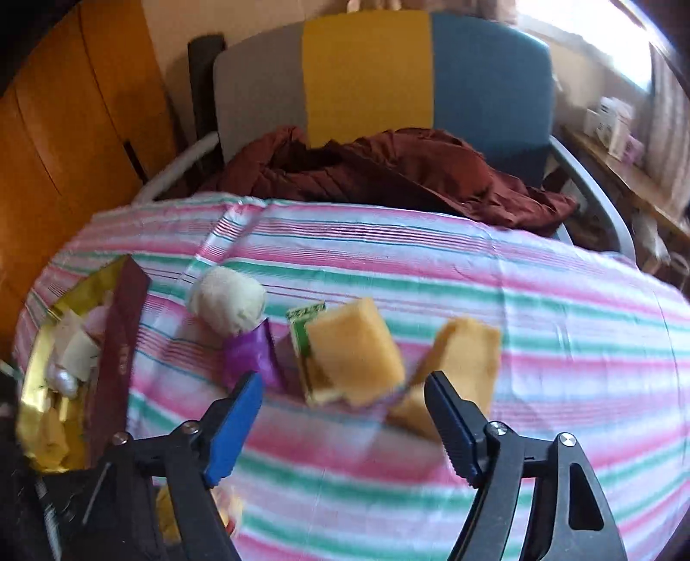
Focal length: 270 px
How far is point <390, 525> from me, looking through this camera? About 12.9 cm
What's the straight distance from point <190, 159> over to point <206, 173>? About 21.5 cm
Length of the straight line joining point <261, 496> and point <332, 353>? About 12.3 cm
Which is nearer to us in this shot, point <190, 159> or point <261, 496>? Point <261, 496>
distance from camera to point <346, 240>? About 28.3 cm
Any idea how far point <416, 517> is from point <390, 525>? About 1.9 cm
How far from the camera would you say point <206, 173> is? About 89.3 cm
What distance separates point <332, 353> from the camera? About 14.0 cm
